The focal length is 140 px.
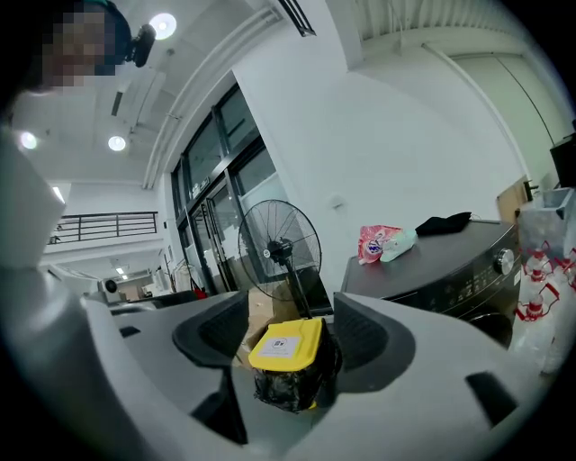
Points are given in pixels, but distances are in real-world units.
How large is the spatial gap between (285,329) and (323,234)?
77.5cm

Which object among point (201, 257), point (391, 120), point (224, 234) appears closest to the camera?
point (391, 120)

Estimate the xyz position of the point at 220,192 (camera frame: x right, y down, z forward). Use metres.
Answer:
(-1.245, -0.637, 2.277)

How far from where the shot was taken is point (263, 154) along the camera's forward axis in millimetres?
1857

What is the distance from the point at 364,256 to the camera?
0.574m

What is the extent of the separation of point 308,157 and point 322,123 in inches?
13.94

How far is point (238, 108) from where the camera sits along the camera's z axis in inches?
85.69

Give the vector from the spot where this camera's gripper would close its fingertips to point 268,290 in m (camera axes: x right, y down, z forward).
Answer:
(-0.202, 0.583, 1.177)

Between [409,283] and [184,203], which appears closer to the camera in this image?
[409,283]

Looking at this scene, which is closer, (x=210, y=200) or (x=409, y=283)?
(x=409, y=283)

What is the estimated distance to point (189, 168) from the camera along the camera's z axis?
3.043 meters

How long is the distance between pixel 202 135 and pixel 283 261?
3.767 metres

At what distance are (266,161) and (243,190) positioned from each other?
1.960 feet

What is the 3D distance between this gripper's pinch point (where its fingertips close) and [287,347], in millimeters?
727

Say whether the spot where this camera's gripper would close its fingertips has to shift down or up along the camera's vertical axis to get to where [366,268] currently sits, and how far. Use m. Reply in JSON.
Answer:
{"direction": "down", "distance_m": 0.117}

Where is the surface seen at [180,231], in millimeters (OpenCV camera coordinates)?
(-3011, 129, 3162)

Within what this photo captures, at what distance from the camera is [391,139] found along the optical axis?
81.1 cm

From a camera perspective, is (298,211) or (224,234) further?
(224,234)

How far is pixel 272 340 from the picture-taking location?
2.157 feet

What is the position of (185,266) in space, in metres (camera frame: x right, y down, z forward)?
(-2.201, 0.827, 2.418)

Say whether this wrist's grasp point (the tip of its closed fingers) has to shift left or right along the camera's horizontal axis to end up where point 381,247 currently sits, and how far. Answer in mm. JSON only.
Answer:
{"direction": "right", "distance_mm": 379}

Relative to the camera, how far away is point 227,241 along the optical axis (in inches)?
88.62

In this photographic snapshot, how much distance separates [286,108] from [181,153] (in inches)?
150.43

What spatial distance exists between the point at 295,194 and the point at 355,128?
0.787 meters

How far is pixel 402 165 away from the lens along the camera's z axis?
31.55 inches

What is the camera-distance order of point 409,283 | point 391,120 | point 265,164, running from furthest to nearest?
1. point 265,164
2. point 391,120
3. point 409,283

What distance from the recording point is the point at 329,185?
108.6 centimetres
